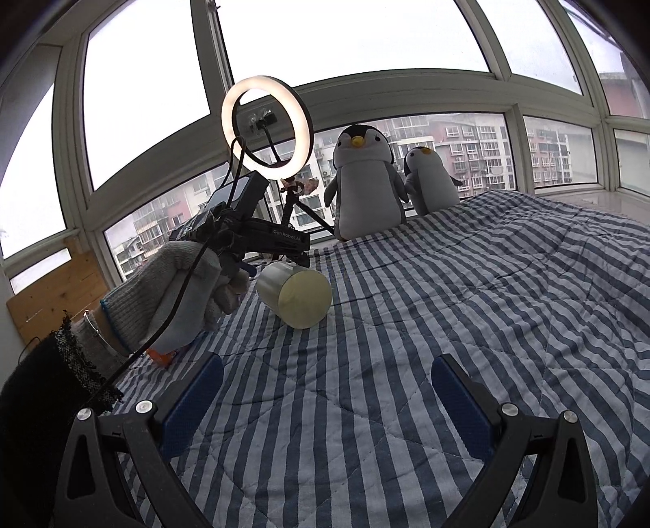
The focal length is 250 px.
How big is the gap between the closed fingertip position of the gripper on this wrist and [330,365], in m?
0.114

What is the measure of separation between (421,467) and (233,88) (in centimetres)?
64.7

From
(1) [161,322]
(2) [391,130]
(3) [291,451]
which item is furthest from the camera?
(2) [391,130]

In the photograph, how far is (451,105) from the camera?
523mm

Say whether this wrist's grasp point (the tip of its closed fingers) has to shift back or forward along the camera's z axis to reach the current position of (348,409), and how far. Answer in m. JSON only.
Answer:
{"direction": "forward", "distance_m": 0.053}

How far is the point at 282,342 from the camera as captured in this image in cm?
29.3

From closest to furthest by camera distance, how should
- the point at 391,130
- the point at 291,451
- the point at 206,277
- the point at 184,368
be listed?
1. the point at 291,451
2. the point at 206,277
3. the point at 184,368
4. the point at 391,130

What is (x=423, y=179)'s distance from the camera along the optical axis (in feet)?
1.836

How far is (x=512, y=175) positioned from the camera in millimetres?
643

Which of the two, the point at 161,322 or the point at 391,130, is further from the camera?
the point at 391,130

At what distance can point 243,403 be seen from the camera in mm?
215

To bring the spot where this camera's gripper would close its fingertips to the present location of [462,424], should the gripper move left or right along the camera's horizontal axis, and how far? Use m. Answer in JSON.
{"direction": "right", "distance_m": 0.050}

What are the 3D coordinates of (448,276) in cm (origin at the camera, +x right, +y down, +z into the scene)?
(16.9, -0.9, 31.4)

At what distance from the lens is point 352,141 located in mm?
519

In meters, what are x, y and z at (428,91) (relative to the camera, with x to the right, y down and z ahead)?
(0.285, -0.530, 0.498)

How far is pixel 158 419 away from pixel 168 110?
860mm

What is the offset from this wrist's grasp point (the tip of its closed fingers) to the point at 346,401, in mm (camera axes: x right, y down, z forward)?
(16, 61, 61)

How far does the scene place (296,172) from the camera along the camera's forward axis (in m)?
0.505

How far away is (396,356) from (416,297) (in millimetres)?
106

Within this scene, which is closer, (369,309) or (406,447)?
(406,447)

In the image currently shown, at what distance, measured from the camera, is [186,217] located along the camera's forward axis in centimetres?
71.0

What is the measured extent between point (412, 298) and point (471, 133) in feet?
2.236

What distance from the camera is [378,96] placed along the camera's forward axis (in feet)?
1.685

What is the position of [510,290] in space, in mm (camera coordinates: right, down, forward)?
(224, 9, 242)

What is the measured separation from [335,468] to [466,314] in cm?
19.8

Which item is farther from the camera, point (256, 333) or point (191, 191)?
point (191, 191)

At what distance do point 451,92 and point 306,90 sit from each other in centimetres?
41.3
